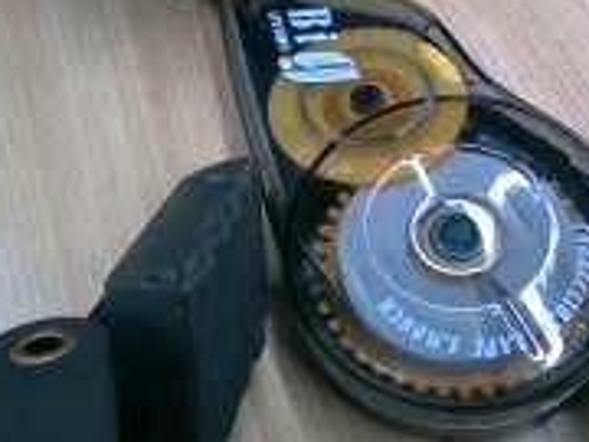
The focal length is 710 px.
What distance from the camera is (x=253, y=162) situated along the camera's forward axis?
0.09m

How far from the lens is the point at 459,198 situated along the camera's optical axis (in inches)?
3.42

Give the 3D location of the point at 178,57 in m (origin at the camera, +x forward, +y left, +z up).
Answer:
(0.133, 0.021, 0.030)

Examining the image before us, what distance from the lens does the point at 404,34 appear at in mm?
100

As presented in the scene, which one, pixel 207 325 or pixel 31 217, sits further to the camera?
pixel 31 217

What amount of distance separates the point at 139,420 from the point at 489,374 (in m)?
0.04

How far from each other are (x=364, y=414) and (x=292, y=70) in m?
0.05

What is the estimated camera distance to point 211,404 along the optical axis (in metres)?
0.07

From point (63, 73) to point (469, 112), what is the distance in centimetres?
7.8

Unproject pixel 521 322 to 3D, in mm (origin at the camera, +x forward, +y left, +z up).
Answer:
(81, -26, -12)

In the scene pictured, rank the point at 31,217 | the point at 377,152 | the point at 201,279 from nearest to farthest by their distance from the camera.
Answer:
the point at 201,279 → the point at 377,152 → the point at 31,217

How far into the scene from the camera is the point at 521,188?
8.6 centimetres

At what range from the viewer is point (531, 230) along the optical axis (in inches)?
3.32

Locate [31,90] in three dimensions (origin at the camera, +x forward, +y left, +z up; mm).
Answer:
(133, 47, 24)

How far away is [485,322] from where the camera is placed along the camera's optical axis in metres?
0.08

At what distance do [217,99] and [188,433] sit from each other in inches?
2.80

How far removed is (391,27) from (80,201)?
0.06m

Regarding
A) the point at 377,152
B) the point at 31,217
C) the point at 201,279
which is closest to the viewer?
the point at 201,279

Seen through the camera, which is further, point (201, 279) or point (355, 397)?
point (355, 397)

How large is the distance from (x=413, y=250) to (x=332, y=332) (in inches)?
0.54

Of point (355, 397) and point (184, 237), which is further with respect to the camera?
point (355, 397)

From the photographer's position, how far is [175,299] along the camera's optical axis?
6.7cm

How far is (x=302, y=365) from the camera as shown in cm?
10.2
